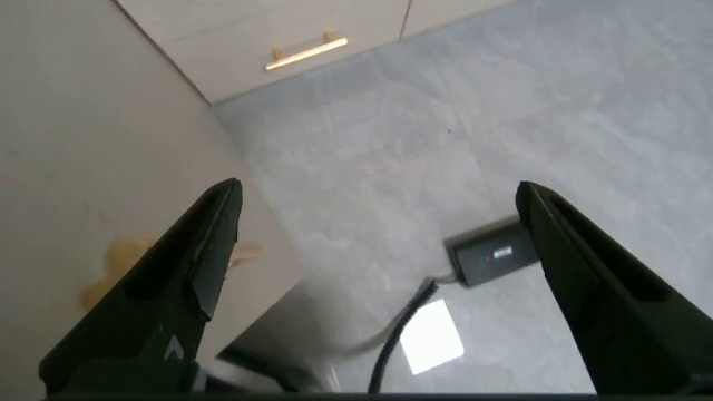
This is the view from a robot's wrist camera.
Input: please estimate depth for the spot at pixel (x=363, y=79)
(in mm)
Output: 841
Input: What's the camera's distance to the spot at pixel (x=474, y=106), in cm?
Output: 85.2
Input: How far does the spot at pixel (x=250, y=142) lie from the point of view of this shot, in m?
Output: 0.816
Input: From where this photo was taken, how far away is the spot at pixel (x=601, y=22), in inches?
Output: 34.6
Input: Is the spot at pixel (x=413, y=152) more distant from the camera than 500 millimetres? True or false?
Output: True.
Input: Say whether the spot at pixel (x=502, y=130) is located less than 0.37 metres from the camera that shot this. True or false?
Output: False.
